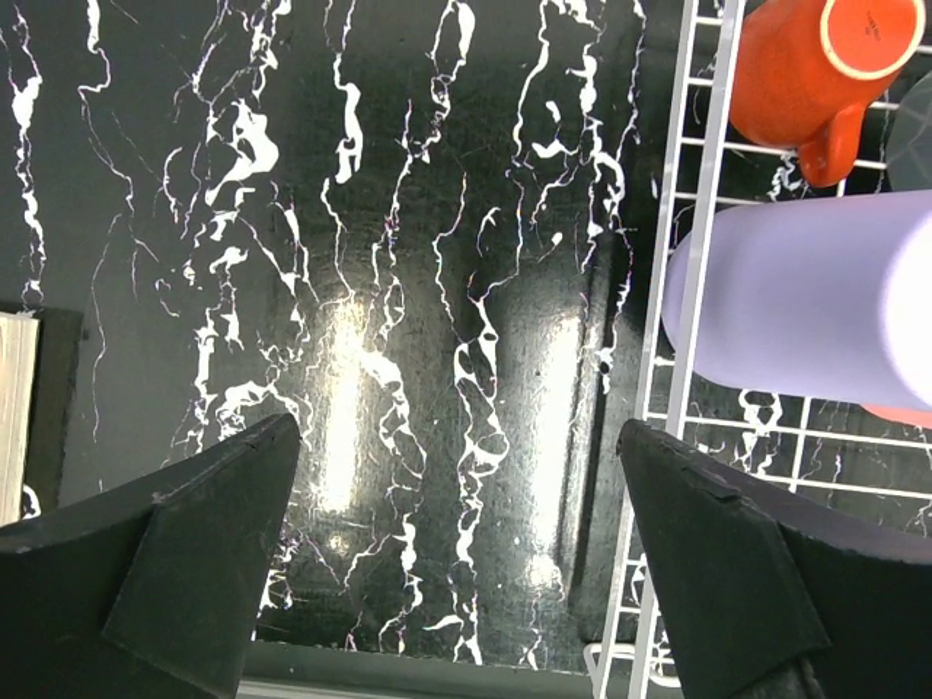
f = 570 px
<question>What forward distance along the approach axis separates the fingertips from the rack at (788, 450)? No need to be exact. Write numbers in words.</question>
<answer>nine centimetres</answer>
<question>What's the lateral misalignment of the orange-red cup at (817, 58) relative to the jaws? No need to be exact. Write numbers in words.</question>
<answer>right thirteen centimetres</answer>
<question>For the rack, what's the left/right correction for the gripper? No need to be exact. Write numbers in words.</question>
<answer>right nineteen centimetres</answer>
<question>What is the depth gap between the gripper fingertips and the orange-red cup at (817, 58), along the approach direction only? No need to be exact. Write numbers in words.</question>
<answer>fourteen centimetres</answer>
